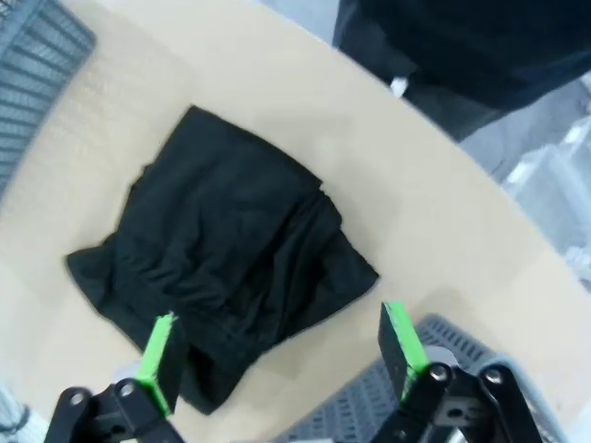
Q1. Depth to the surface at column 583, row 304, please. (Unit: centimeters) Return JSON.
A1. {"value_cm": 33.4}

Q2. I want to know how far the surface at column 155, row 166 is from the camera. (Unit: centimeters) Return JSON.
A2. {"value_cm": 28.5}

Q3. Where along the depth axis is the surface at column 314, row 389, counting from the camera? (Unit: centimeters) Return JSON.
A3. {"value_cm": 33.8}

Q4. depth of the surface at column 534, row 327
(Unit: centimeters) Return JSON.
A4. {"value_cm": 33.5}

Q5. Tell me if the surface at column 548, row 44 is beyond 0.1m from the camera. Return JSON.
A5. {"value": true}

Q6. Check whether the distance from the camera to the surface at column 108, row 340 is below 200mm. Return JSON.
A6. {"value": false}

